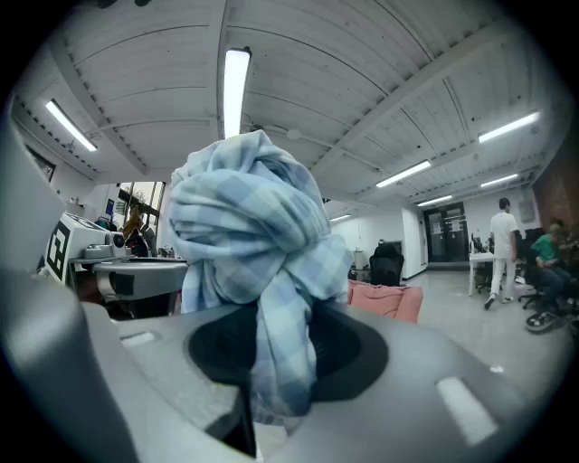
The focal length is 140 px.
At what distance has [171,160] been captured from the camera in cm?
226.7

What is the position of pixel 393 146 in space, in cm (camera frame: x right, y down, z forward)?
(200.1, -162.1, 196.3)

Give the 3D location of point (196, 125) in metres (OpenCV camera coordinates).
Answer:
(-1.446, -1.681, 1.572)

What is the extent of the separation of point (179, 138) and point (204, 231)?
3.036 m

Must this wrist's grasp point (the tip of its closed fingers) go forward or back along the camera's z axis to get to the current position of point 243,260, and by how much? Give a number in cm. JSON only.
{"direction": "back", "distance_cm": 2.8}

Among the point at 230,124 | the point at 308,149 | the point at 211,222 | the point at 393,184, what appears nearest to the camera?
the point at 211,222

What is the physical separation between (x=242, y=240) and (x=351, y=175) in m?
3.822

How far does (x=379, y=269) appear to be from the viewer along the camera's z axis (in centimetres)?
183.5

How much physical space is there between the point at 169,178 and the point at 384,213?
667.5 centimetres

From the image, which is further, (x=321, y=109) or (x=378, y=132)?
(x=378, y=132)

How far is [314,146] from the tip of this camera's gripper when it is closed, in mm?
2743

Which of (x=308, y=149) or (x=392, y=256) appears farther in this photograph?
(x=308, y=149)

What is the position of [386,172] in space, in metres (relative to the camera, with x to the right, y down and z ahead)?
(2.401, -1.467, 2.769)

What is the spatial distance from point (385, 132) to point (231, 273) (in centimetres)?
285.1

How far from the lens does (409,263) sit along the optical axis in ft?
11.955

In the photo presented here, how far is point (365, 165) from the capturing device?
267.8 centimetres

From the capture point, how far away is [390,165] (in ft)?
8.245

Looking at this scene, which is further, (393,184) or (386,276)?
(393,184)

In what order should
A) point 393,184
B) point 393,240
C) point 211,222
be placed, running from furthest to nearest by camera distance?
point 393,240, point 393,184, point 211,222

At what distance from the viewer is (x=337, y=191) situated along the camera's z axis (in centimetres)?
407.7

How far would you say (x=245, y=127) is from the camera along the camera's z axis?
1.796m

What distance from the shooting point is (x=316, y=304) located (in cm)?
8.6

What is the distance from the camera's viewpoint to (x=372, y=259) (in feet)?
6.425

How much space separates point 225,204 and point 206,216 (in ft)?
0.044

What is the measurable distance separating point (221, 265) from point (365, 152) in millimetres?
3112

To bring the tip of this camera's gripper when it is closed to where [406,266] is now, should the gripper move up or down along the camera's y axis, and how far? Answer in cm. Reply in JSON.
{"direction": "down", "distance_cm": 107.4}

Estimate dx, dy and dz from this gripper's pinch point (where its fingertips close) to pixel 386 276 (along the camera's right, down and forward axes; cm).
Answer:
(147.1, 61.0, 162.5)
